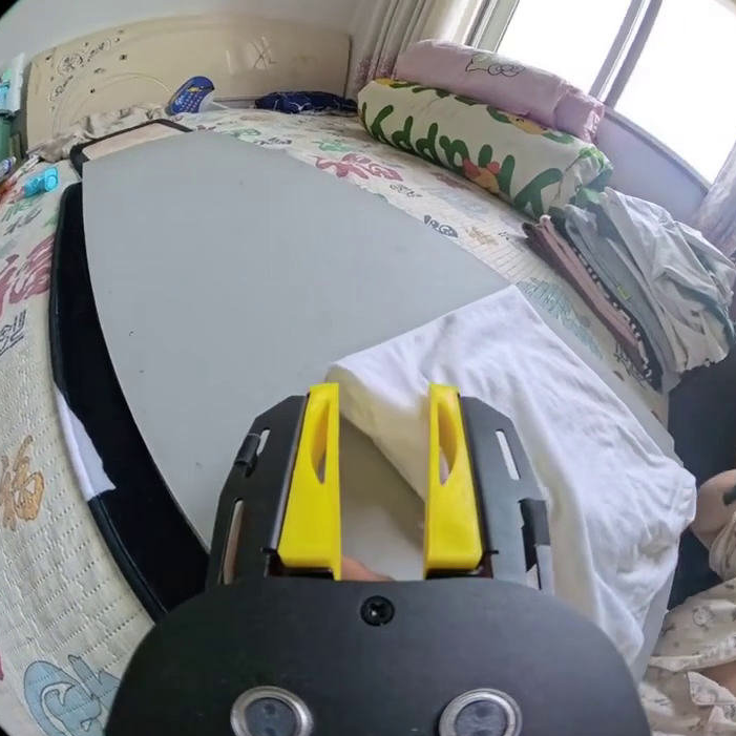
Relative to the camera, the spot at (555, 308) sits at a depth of 669 mm.
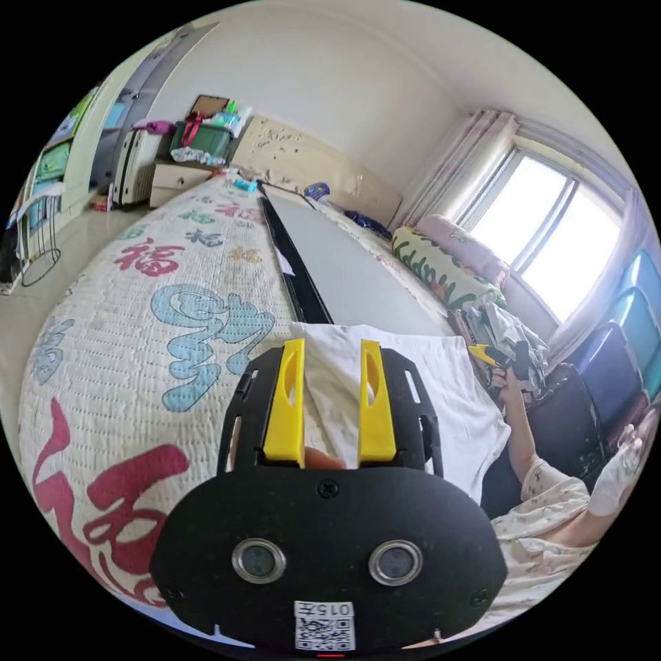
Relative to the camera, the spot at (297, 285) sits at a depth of 529 mm.
